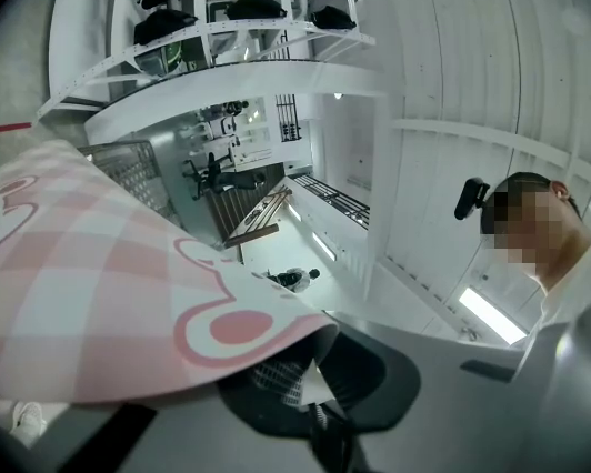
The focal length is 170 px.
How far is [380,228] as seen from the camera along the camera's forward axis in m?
2.18

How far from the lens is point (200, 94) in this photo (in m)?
0.86

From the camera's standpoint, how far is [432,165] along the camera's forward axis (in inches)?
51.83

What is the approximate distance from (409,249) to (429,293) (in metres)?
0.75

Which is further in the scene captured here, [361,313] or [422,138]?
[361,313]

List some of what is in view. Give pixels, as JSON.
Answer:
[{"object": "checked cloth", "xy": [74, 293]}]

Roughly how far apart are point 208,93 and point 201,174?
171.8cm

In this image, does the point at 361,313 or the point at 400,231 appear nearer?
the point at 400,231

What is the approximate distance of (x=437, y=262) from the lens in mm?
1682

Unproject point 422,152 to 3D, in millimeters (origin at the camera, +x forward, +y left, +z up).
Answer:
(1351, -1318, 879)

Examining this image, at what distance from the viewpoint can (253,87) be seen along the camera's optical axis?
99.5 cm

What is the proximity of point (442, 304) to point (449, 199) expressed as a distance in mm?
1500

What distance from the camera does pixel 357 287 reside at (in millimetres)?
3439

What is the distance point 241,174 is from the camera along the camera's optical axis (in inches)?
91.02

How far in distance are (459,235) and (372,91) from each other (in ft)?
5.74

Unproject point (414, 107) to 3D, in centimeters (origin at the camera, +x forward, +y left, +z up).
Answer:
(119.5, -120.1, 133.3)

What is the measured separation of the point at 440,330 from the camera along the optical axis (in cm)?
168.6
